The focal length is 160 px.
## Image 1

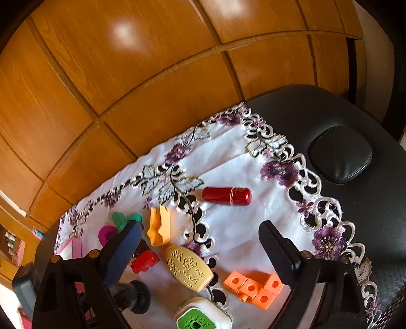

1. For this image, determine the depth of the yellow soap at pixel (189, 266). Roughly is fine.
0.17 m
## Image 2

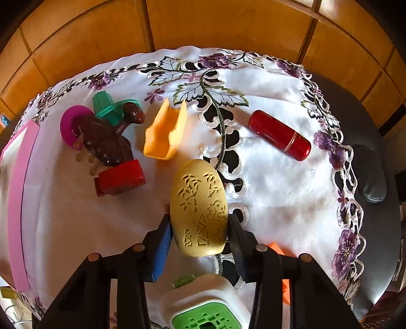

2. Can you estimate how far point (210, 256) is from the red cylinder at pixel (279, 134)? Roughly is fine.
0.13 m
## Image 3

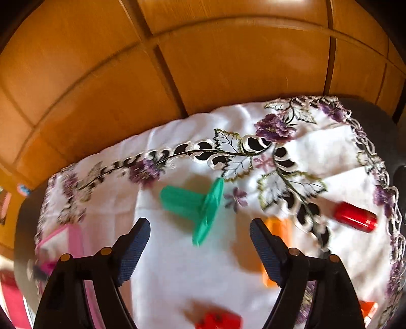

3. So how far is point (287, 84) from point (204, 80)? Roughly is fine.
0.19 m
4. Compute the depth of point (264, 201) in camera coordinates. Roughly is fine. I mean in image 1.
0.20 m
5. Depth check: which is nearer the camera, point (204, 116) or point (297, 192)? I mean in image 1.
point (297, 192)
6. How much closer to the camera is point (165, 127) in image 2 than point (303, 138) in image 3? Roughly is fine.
0.04 m
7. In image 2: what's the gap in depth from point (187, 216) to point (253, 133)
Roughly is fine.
0.06 m
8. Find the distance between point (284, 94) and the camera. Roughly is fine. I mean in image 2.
0.18 m
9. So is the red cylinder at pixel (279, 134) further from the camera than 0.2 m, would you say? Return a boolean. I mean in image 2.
false
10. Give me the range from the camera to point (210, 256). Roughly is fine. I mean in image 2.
0.11 m
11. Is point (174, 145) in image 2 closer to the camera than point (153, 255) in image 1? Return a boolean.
true
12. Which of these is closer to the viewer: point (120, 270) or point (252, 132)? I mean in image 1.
point (120, 270)
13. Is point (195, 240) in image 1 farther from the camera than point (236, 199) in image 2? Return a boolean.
true
